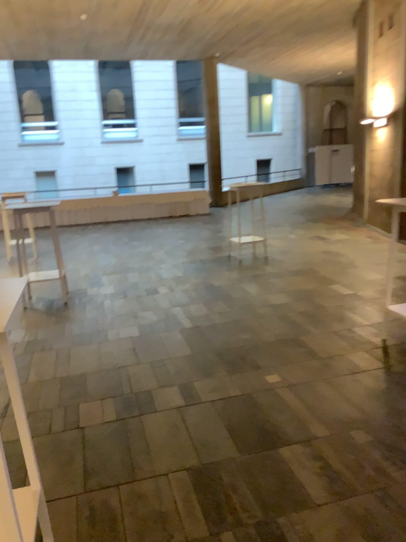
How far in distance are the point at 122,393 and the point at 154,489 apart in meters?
1.00

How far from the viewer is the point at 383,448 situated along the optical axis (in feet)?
7.87

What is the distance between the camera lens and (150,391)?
3.13 m

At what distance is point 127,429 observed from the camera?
8.81ft

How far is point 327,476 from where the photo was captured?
2217 millimetres

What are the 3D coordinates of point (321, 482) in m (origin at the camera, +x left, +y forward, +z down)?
(-0.58, 2.18, 1.06)

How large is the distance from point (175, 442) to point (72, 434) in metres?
0.63

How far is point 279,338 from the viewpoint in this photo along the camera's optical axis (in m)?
3.90

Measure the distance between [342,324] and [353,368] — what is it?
88 cm

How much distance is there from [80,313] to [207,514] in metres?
3.08

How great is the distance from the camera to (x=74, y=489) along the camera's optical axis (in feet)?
7.27

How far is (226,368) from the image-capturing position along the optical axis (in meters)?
3.42

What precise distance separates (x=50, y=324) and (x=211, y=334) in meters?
1.65

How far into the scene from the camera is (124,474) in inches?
91.0

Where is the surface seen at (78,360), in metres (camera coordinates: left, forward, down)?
(1.02, 3.68, 0.78)

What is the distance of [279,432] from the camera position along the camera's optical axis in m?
2.60

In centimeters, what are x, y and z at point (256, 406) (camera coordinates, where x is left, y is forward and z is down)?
(-34, 288, 91)
